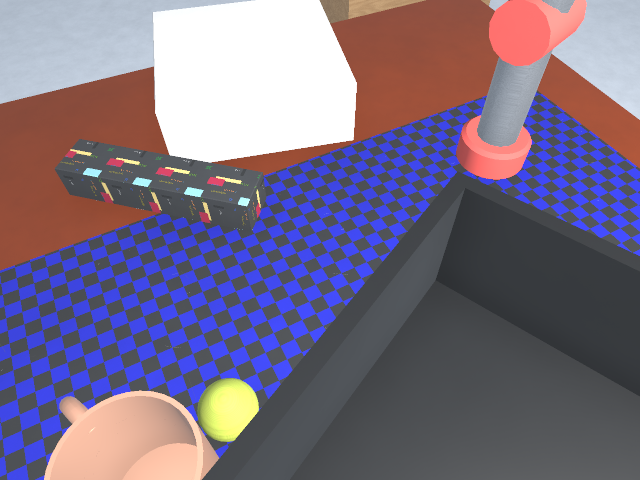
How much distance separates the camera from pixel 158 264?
0.452 meters

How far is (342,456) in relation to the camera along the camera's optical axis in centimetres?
34.6

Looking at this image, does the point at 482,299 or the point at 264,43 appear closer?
the point at 482,299

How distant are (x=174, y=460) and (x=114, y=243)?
21.6 centimetres

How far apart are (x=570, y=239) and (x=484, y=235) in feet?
0.199

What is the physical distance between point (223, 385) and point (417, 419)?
0.469 ft

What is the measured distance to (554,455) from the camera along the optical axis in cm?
34.5

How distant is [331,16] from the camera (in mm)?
1453

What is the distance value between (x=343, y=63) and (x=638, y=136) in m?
0.343

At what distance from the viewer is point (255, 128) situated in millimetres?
512

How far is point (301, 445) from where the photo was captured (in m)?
0.315

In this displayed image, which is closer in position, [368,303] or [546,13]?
[368,303]

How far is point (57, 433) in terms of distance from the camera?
1.183ft

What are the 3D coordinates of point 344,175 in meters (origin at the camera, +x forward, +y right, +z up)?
(0.521, 0.026, 0.068)

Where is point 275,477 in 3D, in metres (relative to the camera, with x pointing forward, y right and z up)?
(0.299, -0.027, -0.144)

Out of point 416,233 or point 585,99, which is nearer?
point 416,233

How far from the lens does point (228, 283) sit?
0.439 m
